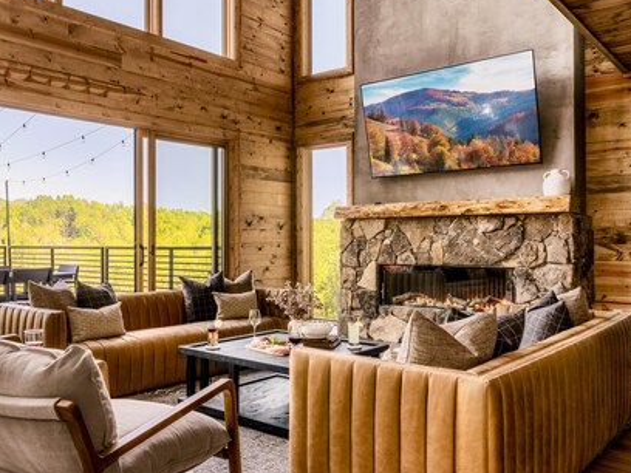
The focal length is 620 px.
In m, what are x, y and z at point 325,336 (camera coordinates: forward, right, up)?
(3.96, 0.06, -0.64)

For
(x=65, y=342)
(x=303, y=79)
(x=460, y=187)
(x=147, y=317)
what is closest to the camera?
(x=65, y=342)

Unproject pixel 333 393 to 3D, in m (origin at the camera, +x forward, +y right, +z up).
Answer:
(2.39, 0.07, -0.60)

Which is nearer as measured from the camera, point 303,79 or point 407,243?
point 407,243

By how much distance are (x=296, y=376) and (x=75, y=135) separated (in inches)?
170

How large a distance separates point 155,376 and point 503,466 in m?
2.98

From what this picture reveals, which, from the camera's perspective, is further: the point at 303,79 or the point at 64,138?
the point at 303,79

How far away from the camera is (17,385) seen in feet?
5.74

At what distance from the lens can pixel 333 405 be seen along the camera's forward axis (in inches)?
93.8

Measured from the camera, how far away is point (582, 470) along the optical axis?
2.99 meters

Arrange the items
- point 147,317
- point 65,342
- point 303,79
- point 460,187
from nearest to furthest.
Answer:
point 65,342 → point 147,317 → point 460,187 → point 303,79

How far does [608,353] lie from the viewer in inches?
125

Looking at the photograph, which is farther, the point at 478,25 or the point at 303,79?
the point at 303,79

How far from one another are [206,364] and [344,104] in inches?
174

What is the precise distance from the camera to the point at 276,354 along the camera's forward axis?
3.67 metres

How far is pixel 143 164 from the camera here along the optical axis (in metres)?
6.33

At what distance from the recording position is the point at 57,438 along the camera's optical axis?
1.72 metres

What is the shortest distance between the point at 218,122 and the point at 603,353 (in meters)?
4.99

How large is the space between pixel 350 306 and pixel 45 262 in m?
3.14

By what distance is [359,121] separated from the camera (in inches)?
268

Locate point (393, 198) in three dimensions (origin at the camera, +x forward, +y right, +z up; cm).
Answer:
(658, 81, 40)

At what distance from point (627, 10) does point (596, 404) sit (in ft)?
8.09

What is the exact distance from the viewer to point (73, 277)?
229 inches
